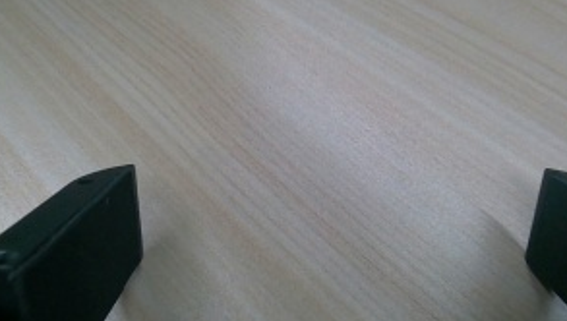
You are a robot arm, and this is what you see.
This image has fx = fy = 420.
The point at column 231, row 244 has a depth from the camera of 4.0 inches.
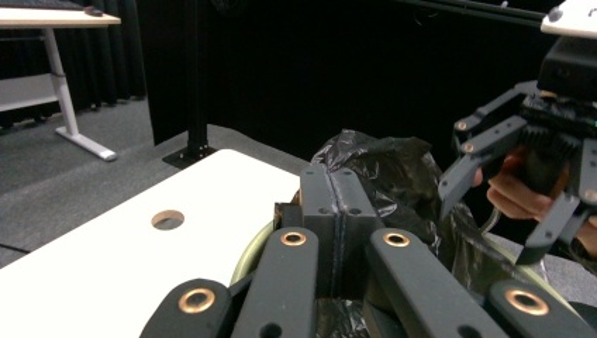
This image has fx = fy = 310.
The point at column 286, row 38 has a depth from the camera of 57.4 inches.
